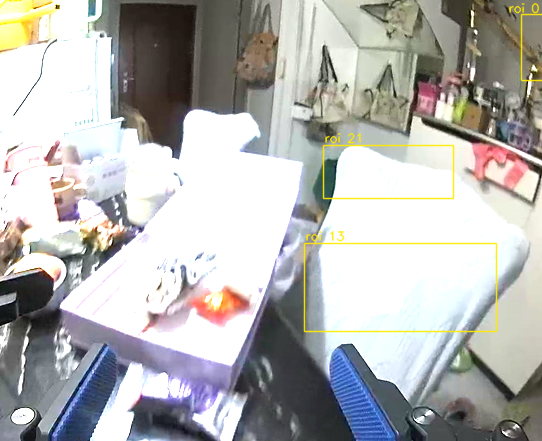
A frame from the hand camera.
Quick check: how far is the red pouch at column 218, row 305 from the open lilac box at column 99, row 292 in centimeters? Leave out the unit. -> 17.0
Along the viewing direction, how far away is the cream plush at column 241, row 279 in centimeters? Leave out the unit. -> 43.9
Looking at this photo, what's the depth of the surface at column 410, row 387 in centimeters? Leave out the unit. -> 48.9
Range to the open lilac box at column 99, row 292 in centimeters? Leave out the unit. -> 41.1
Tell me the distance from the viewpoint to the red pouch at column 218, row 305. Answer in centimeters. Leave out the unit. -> 42.4
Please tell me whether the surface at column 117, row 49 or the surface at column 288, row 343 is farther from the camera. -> surface at column 117, row 49
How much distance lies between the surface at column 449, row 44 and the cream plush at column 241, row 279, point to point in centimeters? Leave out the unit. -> 194.5
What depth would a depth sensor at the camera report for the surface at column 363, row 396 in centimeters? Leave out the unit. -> 8.7
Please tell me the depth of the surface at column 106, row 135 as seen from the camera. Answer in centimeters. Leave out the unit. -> 79.3
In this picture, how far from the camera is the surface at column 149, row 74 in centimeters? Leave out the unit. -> 350.9
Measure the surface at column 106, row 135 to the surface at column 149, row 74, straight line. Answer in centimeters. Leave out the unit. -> 326.3
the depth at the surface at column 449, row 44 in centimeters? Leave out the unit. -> 156.3
